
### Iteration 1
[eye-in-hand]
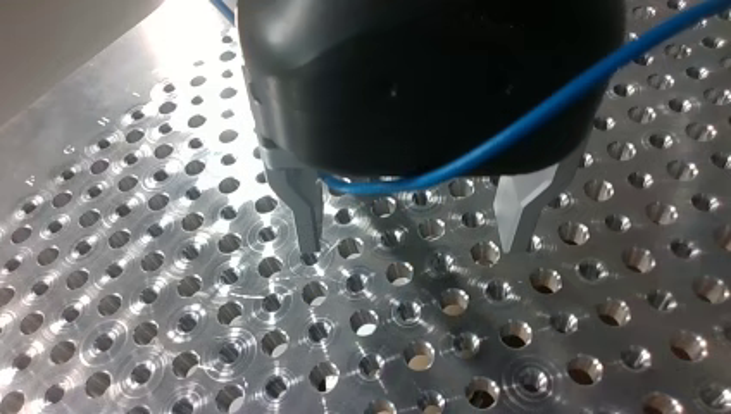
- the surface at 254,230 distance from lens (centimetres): 19

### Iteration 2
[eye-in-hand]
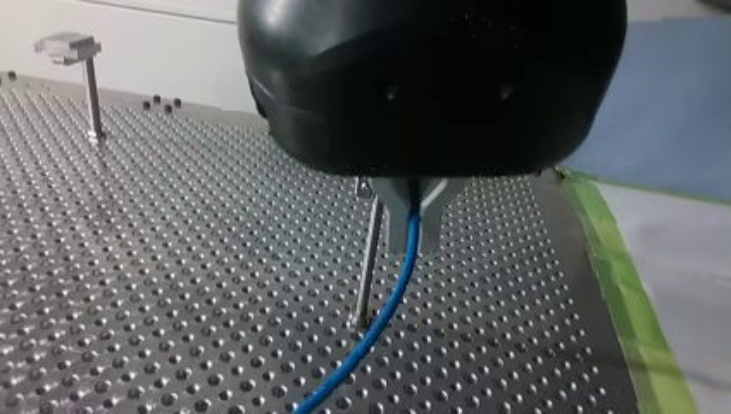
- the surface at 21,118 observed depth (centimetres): 62
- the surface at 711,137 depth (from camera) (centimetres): 86

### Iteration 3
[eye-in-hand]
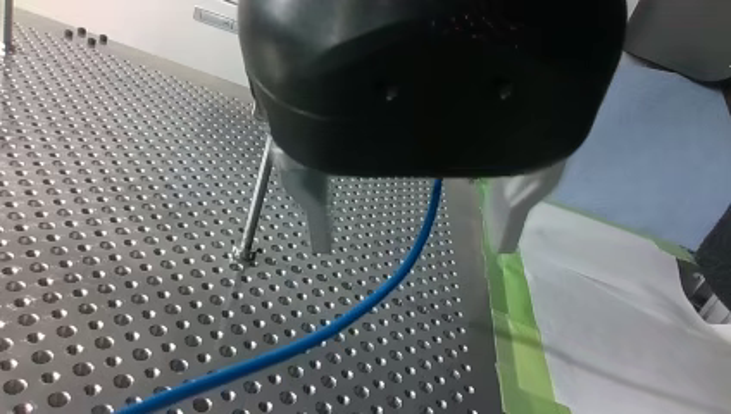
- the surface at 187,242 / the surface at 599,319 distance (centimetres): 38
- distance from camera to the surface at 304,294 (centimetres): 37

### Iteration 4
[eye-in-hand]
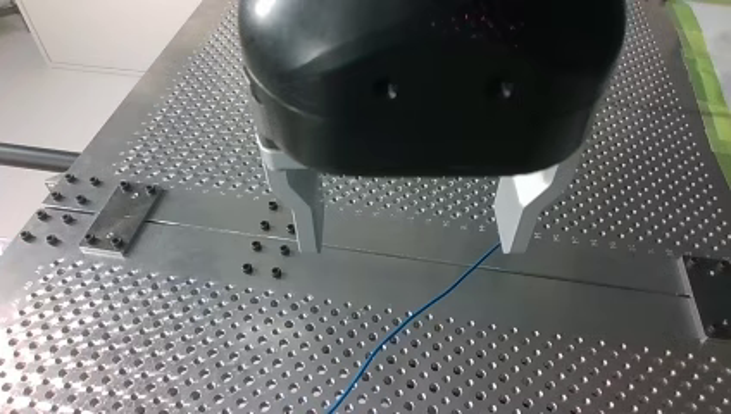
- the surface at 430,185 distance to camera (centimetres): 62
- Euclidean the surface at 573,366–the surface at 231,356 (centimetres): 31
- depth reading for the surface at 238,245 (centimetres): 56
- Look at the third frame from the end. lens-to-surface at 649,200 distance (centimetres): 67
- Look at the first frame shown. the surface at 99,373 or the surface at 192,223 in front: surface at 99,373
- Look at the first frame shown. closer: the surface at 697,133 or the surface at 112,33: surface at 697,133
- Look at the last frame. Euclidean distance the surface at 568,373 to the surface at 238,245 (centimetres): 35
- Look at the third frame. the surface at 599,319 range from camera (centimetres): 50
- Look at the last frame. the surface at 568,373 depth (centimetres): 47
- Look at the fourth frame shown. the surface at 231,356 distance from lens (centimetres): 47
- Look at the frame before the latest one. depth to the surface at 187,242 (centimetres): 37
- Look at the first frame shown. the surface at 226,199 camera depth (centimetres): 20
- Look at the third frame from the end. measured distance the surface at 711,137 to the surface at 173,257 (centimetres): 85
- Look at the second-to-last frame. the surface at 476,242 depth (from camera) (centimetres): 53
